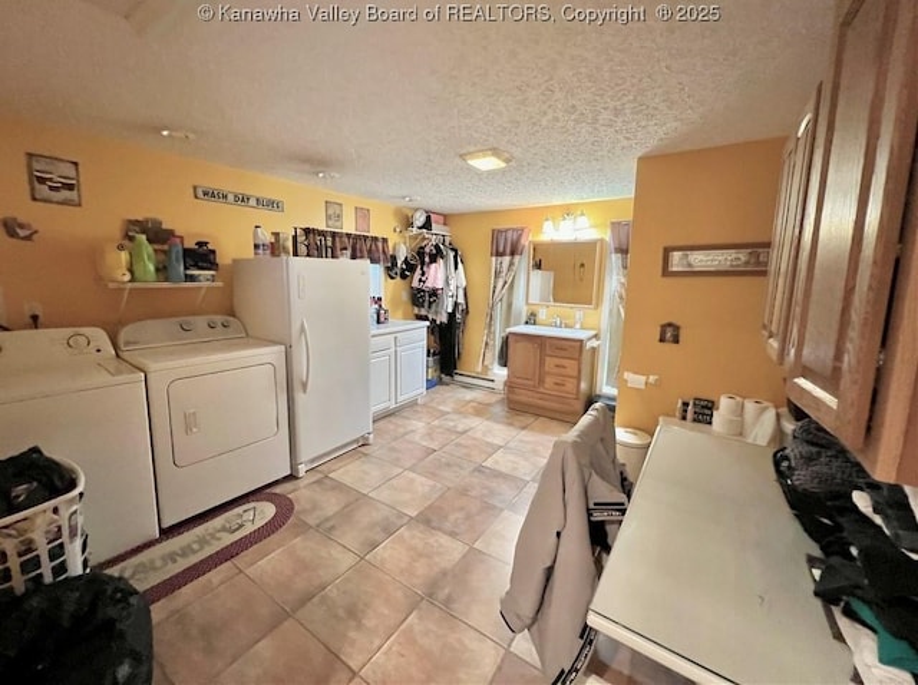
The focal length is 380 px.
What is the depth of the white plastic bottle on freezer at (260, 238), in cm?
302.4
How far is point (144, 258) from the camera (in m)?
2.389
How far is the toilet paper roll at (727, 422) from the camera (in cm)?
211.7
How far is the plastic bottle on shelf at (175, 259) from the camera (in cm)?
253.9
